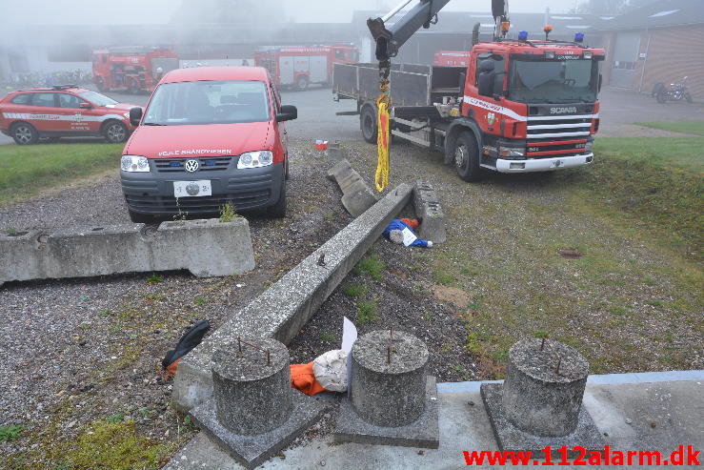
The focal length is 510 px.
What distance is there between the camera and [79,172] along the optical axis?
11.5m

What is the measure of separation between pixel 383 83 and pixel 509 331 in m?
3.51

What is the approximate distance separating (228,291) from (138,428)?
2057mm

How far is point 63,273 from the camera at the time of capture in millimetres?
5438

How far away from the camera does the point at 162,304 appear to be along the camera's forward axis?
5.02 meters

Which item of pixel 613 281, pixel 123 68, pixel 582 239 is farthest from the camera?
pixel 123 68

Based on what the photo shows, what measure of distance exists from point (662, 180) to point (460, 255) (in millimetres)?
5264

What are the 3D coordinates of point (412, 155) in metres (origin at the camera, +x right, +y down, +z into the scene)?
(1.68, -2.18, 14.01)

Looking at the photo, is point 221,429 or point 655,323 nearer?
point 221,429

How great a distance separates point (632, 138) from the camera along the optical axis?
15.2 meters

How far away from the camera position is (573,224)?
8906mm

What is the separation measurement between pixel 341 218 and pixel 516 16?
50.4 metres

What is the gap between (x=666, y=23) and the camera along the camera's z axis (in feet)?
105

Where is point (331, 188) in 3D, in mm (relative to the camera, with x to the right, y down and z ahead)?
(-390, -911, 9891)

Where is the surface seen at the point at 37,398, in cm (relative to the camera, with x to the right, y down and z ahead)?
(-224, 117, 361)

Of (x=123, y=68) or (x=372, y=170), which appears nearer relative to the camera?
(x=372, y=170)

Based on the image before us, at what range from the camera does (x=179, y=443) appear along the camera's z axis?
128 inches

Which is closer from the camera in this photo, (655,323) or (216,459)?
(216,459)

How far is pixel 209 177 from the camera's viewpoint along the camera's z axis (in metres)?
6.50

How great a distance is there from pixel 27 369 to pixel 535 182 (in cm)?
1030

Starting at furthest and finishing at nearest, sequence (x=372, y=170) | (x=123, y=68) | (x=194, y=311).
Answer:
(x=123, y=68), (x=372, y=170), (x=194, y=311)

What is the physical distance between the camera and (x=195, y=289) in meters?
5.34

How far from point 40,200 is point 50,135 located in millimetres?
7499
